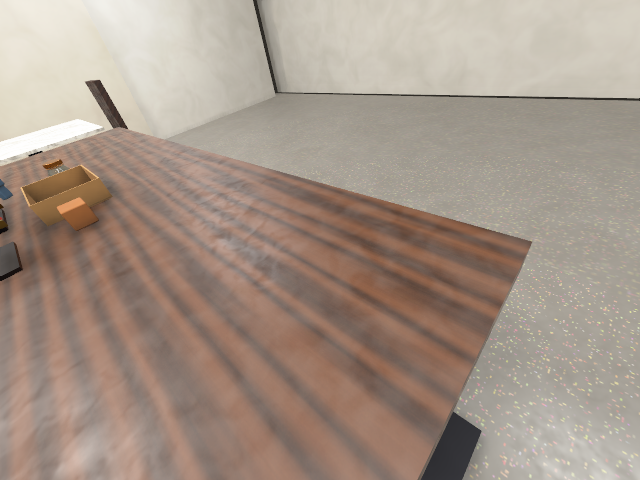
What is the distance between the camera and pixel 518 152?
2224 millimetres

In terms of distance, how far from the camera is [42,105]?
10.418ft

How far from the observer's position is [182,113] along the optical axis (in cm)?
439.9

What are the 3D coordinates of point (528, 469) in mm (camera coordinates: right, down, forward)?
(598, 658, 799)

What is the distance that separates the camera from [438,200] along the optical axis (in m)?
1.893

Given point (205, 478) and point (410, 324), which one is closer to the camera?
point (205, 478)

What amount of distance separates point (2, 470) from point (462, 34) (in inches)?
175.31

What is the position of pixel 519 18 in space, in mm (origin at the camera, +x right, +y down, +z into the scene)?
(2067, -2295, 2887)

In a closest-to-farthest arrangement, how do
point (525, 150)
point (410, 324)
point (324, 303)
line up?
1. point (410, 324)
2. point (324, 303)
3. point (525, 150)

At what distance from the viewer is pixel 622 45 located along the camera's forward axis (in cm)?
254.7

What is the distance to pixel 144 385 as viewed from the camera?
301mm

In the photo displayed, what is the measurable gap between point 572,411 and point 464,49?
151.71 inches

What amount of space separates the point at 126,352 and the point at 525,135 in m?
3.103

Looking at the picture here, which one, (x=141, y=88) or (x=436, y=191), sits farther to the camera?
(x=141, y=88)

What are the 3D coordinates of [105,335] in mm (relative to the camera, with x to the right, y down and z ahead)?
(-281, 125, 365)

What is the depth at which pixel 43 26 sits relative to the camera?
9.823 feet

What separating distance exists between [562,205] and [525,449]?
142.6cm

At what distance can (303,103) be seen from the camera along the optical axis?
15.361 feet

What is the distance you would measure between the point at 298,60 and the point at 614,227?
515.4 cm

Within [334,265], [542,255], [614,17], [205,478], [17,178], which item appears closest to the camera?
[205,478]

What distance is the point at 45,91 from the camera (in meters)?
3.157

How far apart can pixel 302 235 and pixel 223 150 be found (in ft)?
11.129

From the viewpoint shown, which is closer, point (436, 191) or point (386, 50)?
point (436, 191)
